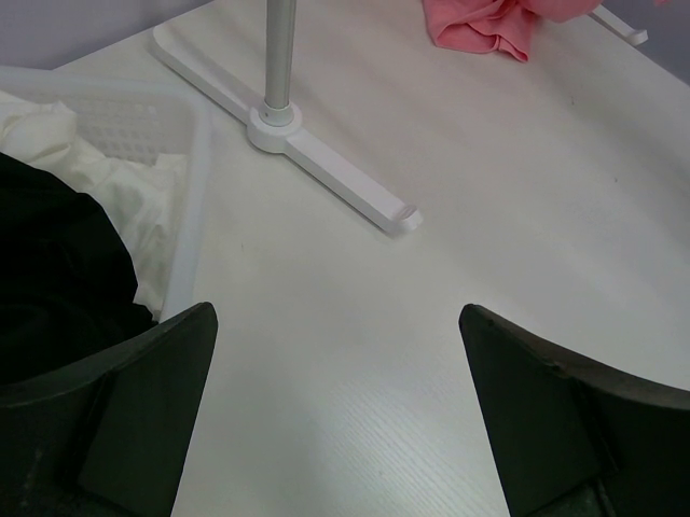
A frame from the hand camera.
Say the translucent basket at (x=135, y=121) is blown rightward. Does it drift toward the edge or the middle of the image? -> the middle
To put the white cloth at (x=140, y=196) dead centre, is aiming the camera a bit more to the left the correct fix? -> yes
Which way, left or right, should the robot turn its wrist to bring the white cloth at (x=140, y=196) to the middle of the picture? -> left
To centre the translucent basket at (x=135, y=121), which direction would be counterproductive to pan, left or right? -> right
